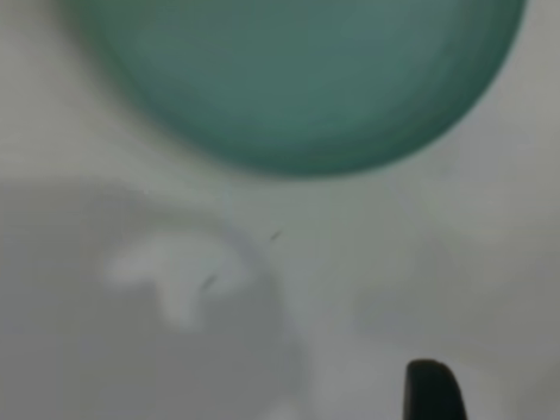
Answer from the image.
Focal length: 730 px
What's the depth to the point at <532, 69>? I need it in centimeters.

34.8 cm from the camera.

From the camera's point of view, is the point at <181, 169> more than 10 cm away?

Yes

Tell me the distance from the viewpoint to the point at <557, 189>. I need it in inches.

Estimated at 13.8 in.

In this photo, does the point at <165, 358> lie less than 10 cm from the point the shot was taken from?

No

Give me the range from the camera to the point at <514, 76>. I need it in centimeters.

Roughly 34.5 cm.

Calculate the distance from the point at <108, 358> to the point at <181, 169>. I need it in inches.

Around 3.2 in.

